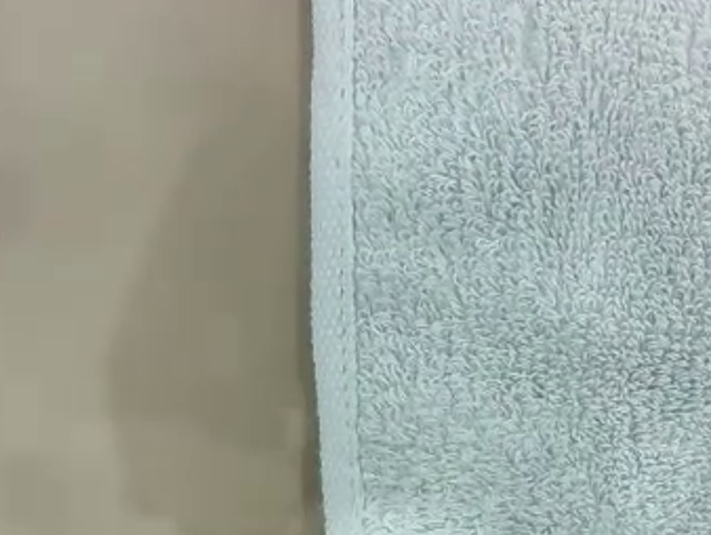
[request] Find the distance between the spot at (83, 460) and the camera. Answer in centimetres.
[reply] Around 12.8cm.
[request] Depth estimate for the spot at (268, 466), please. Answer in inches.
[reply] I'd say 5.0in.
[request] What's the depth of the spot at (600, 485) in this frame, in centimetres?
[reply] 12.7cm, roughly.
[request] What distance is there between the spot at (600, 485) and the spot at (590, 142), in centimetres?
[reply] The distance is about 6.1cm.
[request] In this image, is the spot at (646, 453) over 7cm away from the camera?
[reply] yes
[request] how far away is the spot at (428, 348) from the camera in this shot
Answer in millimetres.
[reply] It's about 121mm away.
